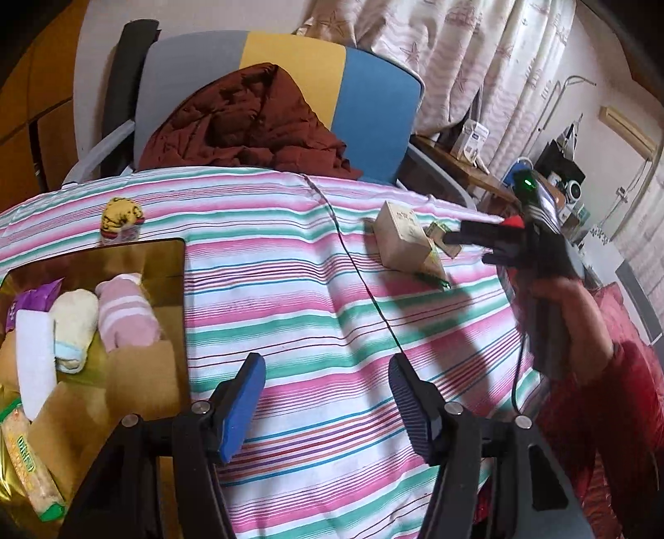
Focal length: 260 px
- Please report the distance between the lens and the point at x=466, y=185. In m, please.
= 0.919
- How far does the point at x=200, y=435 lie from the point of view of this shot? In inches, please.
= 2.4
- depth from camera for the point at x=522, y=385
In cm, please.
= 25.8
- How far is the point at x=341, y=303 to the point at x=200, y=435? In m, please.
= 0.220
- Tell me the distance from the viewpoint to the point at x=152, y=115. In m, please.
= 0.570
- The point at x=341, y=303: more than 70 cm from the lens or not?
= No
